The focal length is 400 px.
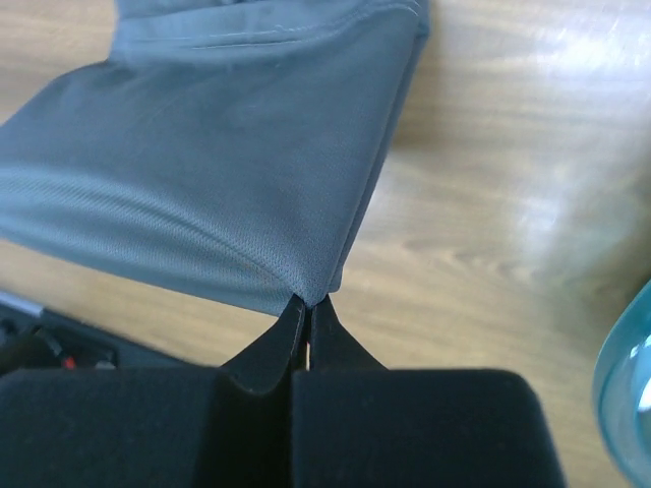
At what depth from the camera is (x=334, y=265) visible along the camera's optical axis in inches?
5.74

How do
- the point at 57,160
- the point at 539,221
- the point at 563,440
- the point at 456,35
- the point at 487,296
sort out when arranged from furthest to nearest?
the point at 563,440 > the point at 487,296 > the point at 539,221 > the point at 456,35 > the point at 57,160

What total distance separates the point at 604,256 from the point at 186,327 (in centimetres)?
35.5

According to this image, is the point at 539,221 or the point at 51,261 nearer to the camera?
the point at 539,221

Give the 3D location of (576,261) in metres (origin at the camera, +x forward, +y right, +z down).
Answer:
(0.254, 0.159, 0.010)

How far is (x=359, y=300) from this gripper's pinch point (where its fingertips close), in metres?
0.173

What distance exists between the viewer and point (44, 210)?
0.191 metres

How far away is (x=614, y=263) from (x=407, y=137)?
6.00 inches

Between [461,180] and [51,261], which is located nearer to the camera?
[461,180]

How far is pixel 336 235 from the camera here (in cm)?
15.1

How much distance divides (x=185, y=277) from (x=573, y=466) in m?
0.334

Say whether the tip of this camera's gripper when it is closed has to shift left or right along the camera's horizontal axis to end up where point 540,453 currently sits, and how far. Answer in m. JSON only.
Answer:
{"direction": "right", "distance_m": 0.022}

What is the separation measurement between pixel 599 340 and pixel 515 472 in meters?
0.298

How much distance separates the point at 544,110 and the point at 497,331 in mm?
154

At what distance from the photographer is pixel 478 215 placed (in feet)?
0.862

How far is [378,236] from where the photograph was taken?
0.956 ft

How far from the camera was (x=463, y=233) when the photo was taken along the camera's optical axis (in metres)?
0.271

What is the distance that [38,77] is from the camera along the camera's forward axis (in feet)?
1.101

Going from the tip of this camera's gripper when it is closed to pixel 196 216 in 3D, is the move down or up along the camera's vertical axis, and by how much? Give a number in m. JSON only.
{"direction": "up", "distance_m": 0.032}

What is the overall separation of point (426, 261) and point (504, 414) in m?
0.262

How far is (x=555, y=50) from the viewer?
21.6 centimetres

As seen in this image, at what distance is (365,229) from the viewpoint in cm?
29.3

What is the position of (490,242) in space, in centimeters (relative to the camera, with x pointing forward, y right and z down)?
(26.7, 10.9, -0.2)

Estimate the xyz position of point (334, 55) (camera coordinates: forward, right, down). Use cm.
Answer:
(23.9, 0.3, -11.5)

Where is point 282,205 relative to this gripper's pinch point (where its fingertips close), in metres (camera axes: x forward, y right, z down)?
(0.008, -0.012, -0.035)

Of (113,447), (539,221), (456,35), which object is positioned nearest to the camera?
(113,447)
